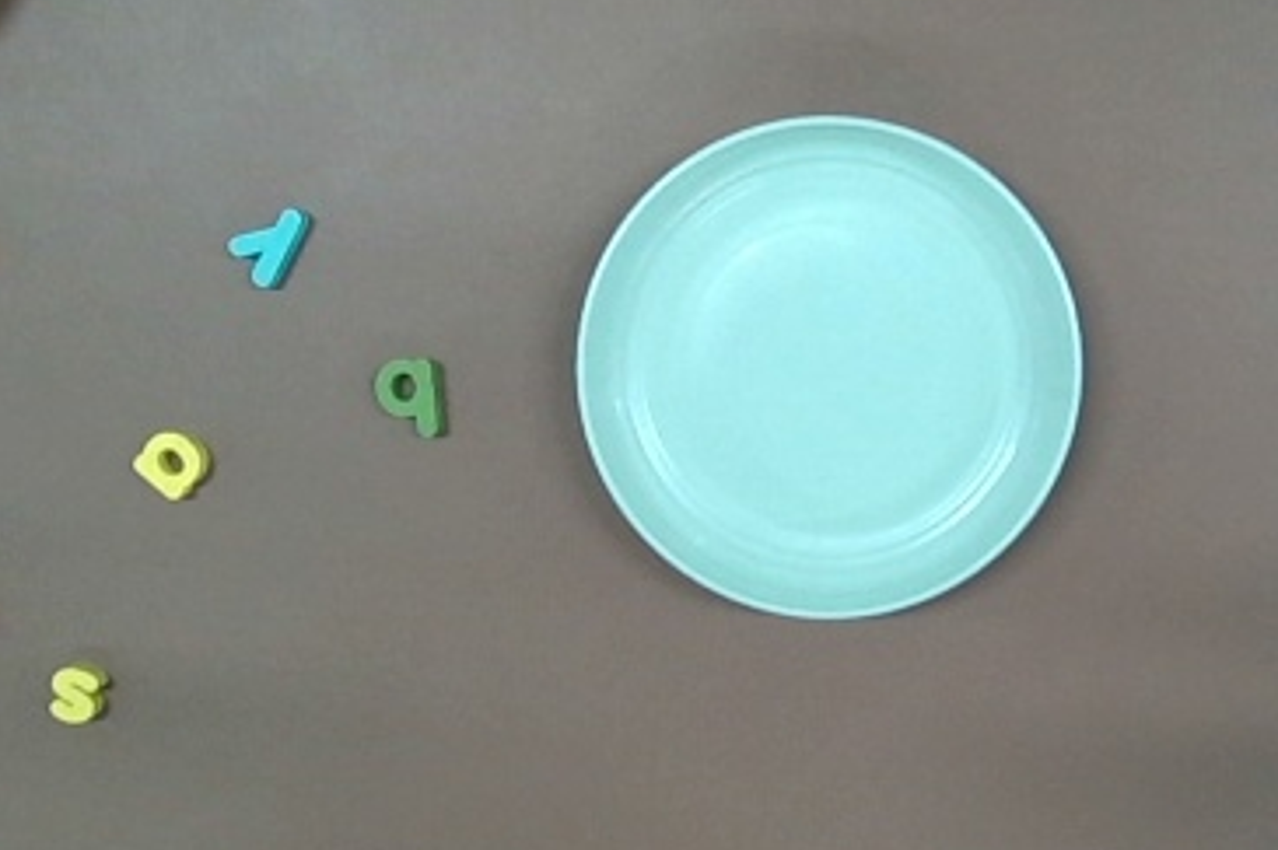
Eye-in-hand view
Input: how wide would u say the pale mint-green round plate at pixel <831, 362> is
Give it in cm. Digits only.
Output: 19.9
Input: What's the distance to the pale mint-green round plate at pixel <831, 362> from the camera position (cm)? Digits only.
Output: 55.5
